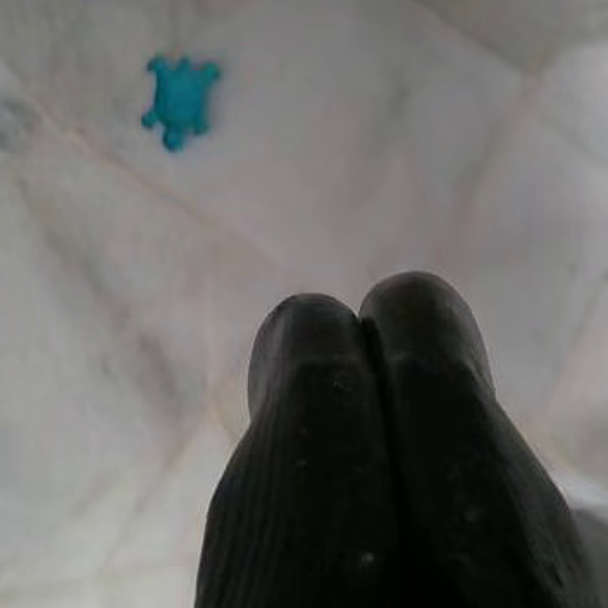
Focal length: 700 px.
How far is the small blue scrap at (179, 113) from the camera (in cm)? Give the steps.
Physical size ≈ 9.1 cm
Opposite edges: (176, 149), (185, 57)
Apparent size = √((185 − 176)² + (149 − 57)²) = 92 px
Distance = focal length × physical size ÷ apparent size = 700 × 9.1 ÷ 92 = 69.2 cm
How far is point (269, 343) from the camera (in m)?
0.092
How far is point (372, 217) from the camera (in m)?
0.663
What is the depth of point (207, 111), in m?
0.678
